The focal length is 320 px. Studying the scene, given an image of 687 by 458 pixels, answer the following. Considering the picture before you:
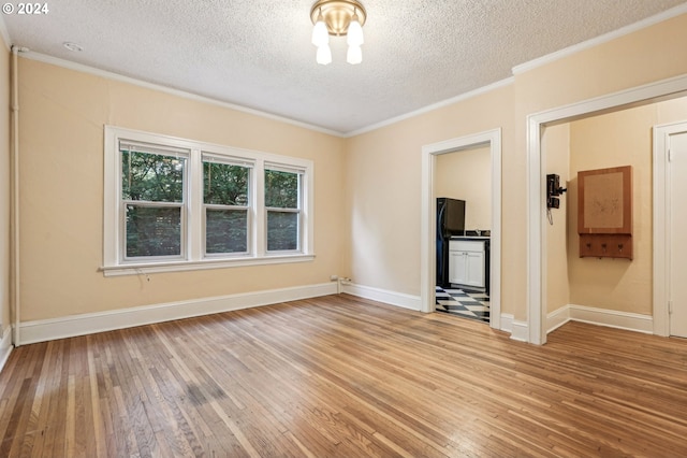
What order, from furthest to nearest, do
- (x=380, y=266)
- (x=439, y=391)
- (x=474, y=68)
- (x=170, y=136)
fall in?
(x=380, y=266)
(x=170, y=136)
(x=474, y=68)
(x=439, y=391)

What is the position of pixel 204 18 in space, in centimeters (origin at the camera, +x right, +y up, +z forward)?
(-110, 167, 254)

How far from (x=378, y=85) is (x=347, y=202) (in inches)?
90.4

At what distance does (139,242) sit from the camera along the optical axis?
377 centimetres

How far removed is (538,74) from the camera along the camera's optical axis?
3.13 m

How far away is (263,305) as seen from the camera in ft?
15.2

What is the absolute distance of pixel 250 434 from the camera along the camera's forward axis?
1740 millimetres

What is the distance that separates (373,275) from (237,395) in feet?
10.5

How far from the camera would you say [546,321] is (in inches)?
133

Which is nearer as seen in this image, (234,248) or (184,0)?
(184,0)

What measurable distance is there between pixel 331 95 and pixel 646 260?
13.2 ft

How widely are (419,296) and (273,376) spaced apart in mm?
2558

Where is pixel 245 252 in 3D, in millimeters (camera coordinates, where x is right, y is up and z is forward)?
(-1423, -334, 4637)

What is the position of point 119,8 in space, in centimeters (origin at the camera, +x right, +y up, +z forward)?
(-170, 168, 243)

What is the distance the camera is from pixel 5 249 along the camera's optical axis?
9.35ft

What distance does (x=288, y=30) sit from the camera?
268cm

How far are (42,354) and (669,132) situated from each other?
641cm

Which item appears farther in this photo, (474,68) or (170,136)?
(170,136)

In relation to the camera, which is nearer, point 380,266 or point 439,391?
point 439,391

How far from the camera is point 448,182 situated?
23.3 feet

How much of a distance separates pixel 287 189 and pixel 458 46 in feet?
10.2

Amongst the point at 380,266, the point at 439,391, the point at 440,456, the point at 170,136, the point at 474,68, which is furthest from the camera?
the point at 380,266

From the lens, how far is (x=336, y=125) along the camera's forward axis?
521 cm
